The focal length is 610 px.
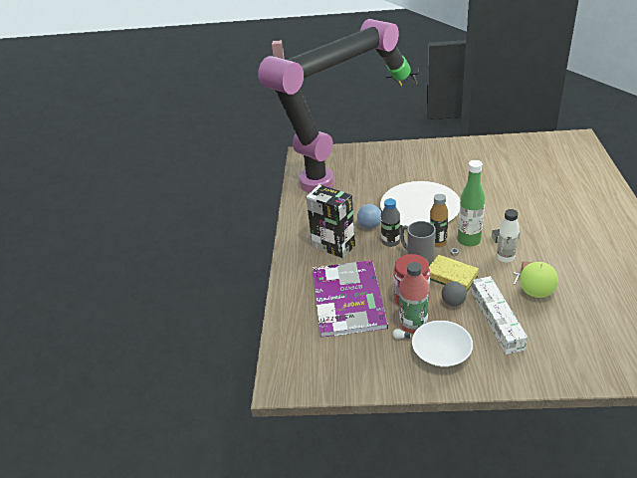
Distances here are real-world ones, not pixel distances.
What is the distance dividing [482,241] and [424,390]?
502 millimetres

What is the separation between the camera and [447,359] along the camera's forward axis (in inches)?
50.05

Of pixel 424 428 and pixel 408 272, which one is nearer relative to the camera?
pixel 408 272

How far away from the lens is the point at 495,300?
52.81 inches

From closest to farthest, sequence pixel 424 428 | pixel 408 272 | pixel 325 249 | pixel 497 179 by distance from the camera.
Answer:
pixel 408 272 → pixel 325 249 → pixel 497 179 → pixel 424 428

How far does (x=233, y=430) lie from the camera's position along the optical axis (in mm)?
2188

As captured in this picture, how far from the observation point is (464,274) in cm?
143.6

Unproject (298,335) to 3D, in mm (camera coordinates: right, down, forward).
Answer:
(-46, 217, 1370)

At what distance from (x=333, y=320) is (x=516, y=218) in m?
0.492

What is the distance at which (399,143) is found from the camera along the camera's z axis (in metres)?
1.984

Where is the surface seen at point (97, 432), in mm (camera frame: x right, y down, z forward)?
(-811, 710, 2236)

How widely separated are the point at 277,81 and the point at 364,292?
1.859ft

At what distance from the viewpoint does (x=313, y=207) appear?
1.515 metres

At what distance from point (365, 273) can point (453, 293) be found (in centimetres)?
23.0

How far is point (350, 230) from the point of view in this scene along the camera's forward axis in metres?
1.548

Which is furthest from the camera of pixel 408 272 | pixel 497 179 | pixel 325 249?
pixel 497 179

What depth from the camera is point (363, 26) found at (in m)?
1.784

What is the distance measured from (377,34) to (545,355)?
101.2 centimetres

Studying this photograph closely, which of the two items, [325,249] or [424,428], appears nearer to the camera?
[325,249]

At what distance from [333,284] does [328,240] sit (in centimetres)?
13.6

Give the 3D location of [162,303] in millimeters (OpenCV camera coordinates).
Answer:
(-702, 289, 2744)

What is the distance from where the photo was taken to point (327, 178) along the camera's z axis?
5.892 ft
